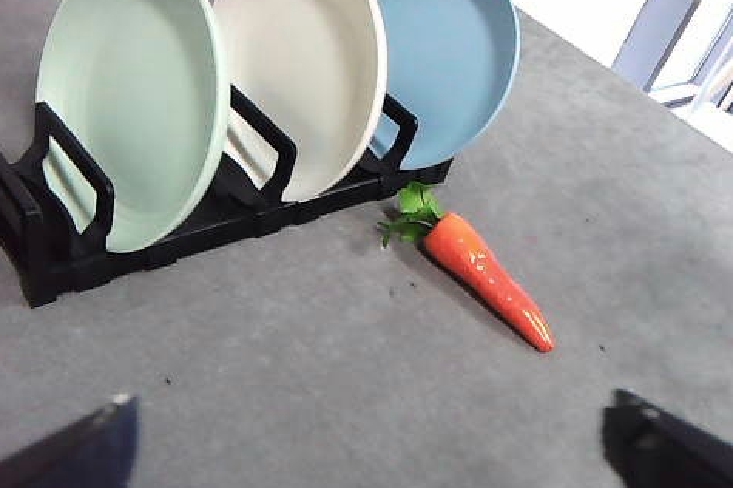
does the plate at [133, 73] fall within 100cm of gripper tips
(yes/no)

Yes.

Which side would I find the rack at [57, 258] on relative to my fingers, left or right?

Left, I think.

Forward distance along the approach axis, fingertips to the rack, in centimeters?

That'd be 32.0cm.

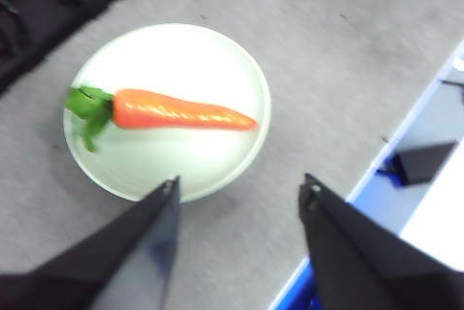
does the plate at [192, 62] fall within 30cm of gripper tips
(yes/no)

No.

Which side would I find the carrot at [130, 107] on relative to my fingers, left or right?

Left, I think.

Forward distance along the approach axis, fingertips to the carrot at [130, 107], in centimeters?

That'd be 28.1cm.

